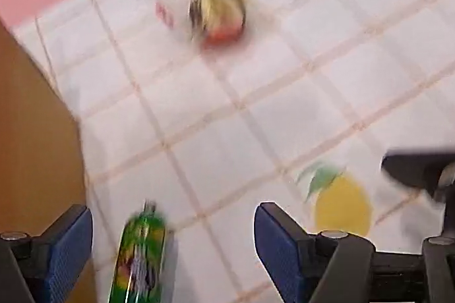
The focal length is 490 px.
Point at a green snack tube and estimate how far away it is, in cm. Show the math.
Pixel: (136, 277)
Opposite edges: (114, 272), (161, 281)
Size in pixels = sqrt((161 - 114)**2 + (281 - 272)**2) = 48 px
Real size ~ 2.2 cm
Distance from the camera = focal length * real size / size in pixels = 490 * 2.2 / 48 = 22.5 cm
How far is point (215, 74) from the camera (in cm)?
29.5
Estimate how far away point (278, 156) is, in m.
0.252
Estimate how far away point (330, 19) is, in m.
0.295
